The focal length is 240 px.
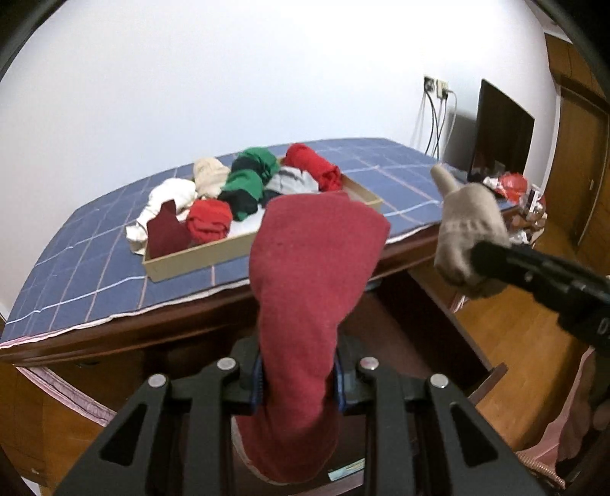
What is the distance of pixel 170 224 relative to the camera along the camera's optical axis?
9.55 inches

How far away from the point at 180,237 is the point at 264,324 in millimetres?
199

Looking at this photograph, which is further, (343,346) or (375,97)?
(375,97)

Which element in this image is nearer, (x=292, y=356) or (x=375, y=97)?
(x=292, y=356)

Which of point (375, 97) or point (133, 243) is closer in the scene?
point (133, 243)

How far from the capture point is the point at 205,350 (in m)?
0.320

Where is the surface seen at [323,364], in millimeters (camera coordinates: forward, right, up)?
(79, 9, -38)

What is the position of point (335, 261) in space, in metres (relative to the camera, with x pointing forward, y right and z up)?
(0.097, 0.016, -0.001)

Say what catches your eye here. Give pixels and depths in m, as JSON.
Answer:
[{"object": "tray", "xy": [183, 263], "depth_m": 0.232}, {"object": "dark red knitted garment", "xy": [305, 290], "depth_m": 0.087}, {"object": "desk", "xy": [95, 267], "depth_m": 0.261}, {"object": "open drawer", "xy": [439, 317], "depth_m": 0.281}]

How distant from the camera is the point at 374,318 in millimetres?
354

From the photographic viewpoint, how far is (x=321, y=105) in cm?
62.8

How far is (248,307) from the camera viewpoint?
234 mm

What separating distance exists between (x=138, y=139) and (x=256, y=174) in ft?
1.655

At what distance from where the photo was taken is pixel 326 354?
0.080 m

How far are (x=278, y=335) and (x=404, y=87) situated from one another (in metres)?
0.960

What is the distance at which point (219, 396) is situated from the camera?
6.1 cm

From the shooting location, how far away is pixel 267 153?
0.331 metres

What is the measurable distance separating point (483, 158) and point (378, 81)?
61.2 cm
